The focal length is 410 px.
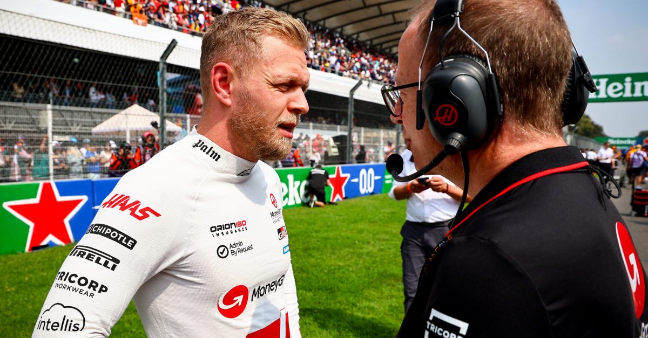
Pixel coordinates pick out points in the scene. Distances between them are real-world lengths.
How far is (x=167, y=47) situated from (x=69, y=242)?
3672mm

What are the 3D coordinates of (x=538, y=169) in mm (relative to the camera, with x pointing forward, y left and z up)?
(899, -469, 0)

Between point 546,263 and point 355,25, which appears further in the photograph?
point 355,25

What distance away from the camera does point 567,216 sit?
2.64 feet

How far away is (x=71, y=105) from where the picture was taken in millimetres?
7793

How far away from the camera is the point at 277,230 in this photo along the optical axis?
1.92 m

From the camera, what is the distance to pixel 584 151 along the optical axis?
18.0m

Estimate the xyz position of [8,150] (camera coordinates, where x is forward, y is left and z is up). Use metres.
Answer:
(6.64, 5.09, 0.30)

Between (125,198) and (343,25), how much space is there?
32.9 metres

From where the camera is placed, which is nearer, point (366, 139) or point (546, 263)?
point (546, 263)

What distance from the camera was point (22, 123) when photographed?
261 inches

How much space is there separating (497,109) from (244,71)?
3.51ft

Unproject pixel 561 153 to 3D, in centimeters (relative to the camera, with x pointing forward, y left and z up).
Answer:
(94, -54, 4)

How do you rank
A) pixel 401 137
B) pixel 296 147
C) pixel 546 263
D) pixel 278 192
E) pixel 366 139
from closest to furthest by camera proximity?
pixel 546 263, pixel 278 192, pixel 296 147, pixel 366 139, pixel 401 137

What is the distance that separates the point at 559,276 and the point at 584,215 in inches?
6.3

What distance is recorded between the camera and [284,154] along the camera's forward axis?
1.84m

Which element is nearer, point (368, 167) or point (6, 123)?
point (6, 123)

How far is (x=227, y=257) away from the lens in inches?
62.1

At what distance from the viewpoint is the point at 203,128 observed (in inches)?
71.3

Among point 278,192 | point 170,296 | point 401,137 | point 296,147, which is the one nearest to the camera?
point 170,296

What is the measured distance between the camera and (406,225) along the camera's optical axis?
13.2 ft

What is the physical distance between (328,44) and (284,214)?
21124 millimetres

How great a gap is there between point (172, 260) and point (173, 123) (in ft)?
23.2
